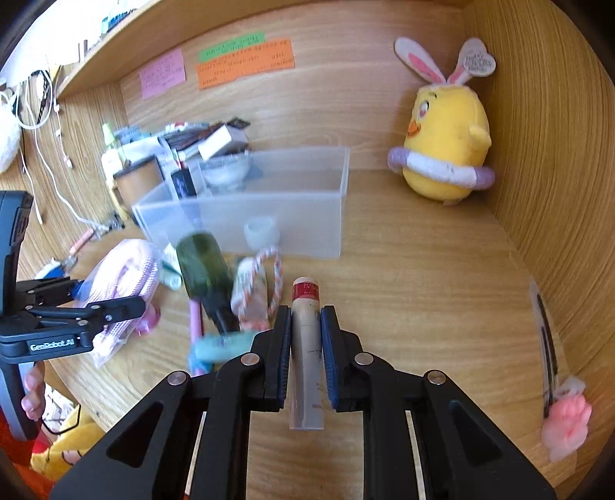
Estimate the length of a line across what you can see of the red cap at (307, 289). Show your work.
Actual size ≈ 1.4 cm
Edges: (293, 289), (318, 289)
Size in pixels = 318 - 293 = 25 px
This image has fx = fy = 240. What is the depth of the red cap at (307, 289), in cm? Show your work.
Depth = focal length × actual size / size in pixels = 240 × 1.4 / 25 = 13.4 cm
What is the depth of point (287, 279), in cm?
22.3
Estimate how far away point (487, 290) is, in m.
0.173
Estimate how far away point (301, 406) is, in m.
0.087
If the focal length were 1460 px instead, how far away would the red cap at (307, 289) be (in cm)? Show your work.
Depth = focal length × actual size / size in pixels = 1460 × 1.4 / 25 = 81.8 cm
